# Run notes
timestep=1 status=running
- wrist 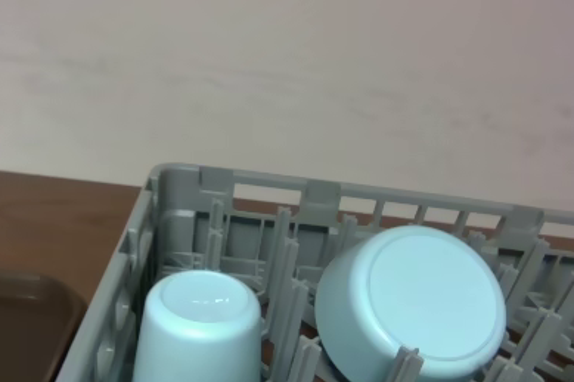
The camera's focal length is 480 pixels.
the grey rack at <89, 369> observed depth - 21.0 centimeters
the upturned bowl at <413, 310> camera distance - 27.9 centimeters
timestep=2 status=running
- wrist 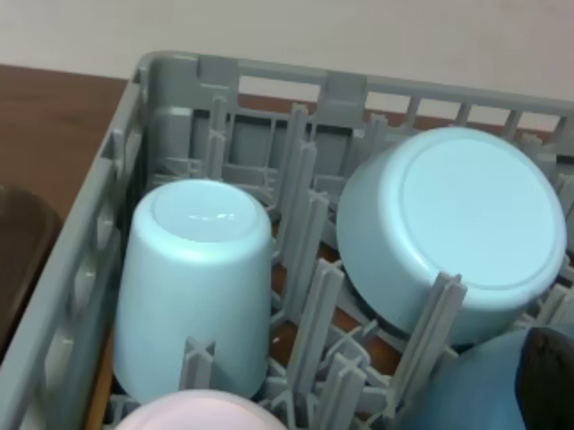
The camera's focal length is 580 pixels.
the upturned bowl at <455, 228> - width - 11.3 centimeters
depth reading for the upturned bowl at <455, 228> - 27.8 centimeters
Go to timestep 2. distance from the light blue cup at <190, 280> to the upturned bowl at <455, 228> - 14.0 centimeters
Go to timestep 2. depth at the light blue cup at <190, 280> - 21.8 centimeters
